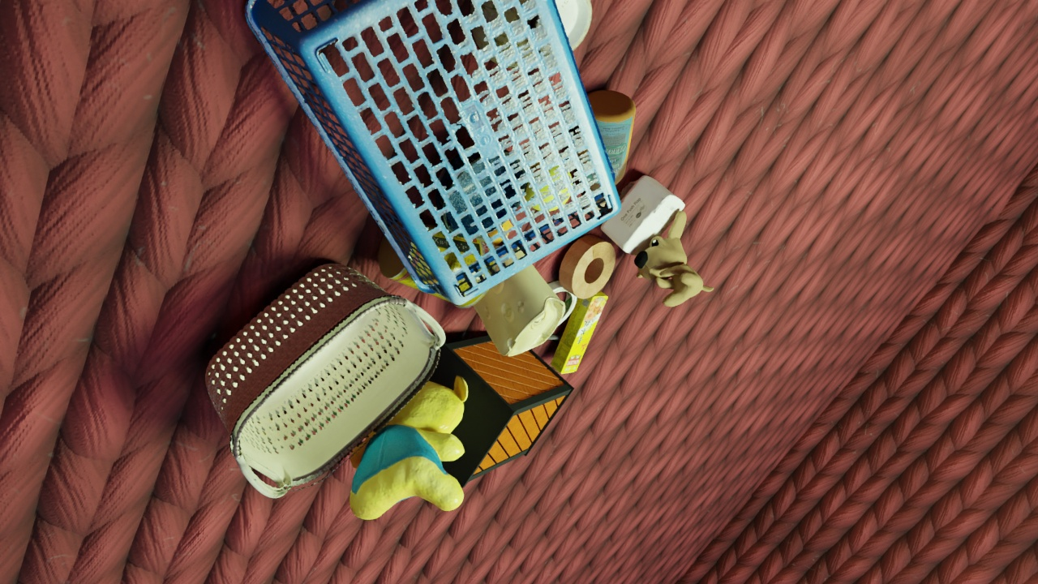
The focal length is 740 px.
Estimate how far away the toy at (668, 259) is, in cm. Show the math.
Edges: (679, 210), (708, 292)
Real size: about 12.8 cm
Apparent size = sqrt((708 - 679)^2 + (292 - 210)^2) = 87 px
Depth = focal length * real size / apparent size = 740 * 12.8 / 87 = 108.9 cm
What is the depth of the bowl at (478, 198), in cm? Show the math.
Edges: (443, 188), (533, 188)
Real size: about 10.3 cm
Apparent size = 533 - 443 = 90 px
Depth = focal length * real size / apparent size = 740 * 10.3 / 90 = 84.7 cm
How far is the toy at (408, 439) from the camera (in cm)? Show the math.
Edges: (456, 377), (455, 508)
Real size: about 16.2 cm
Apparent size = sqrt((456 - 455)^2 + (508 - 377)^2) = 131 px
Depth = focal length * real size / apparent size = 740 * 16.2 / 131 = 91.5 cm
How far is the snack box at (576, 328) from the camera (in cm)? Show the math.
Edges: (599, 292), (563, 374)
Real size: about 14.7 cm
Apparent size = sqrt((599 - 563)^2 + (374 - 292)^2) = 90 px
Depth = focal length * real size / apparent size = 740 * 14.7 / 90 = 120.9 cm
